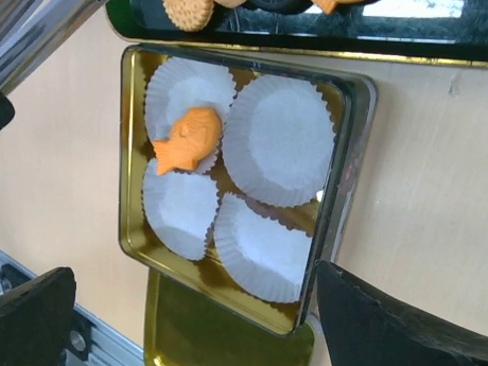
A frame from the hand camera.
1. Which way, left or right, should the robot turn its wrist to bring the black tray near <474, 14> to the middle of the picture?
right
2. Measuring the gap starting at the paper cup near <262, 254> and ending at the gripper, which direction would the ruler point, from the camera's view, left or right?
left
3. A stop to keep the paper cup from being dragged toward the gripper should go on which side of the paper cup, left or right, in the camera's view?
left
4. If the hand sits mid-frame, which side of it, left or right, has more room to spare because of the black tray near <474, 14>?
left
